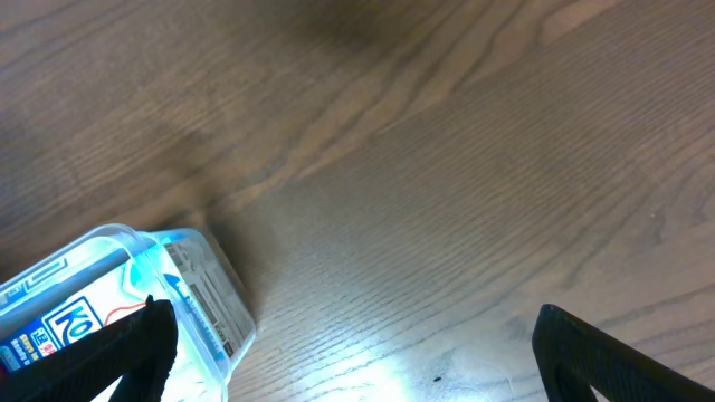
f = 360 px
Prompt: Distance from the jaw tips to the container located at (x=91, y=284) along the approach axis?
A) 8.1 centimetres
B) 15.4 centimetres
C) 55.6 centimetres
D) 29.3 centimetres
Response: B

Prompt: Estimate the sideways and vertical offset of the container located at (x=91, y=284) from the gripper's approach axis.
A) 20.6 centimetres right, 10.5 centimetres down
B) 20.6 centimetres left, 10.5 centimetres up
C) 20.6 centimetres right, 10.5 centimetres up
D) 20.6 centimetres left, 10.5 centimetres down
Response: D

